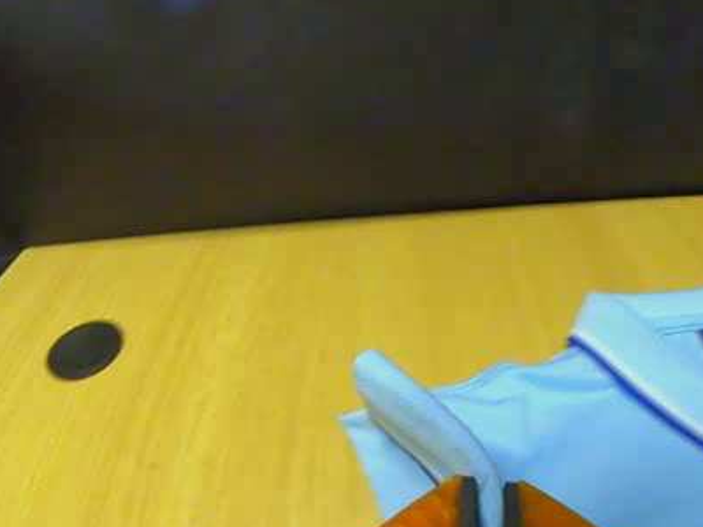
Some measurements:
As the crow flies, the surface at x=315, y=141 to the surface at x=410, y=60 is 8.5 cm.
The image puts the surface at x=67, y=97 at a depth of 33.7 cm.
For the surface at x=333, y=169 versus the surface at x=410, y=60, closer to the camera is the surface at x=410, y=60.
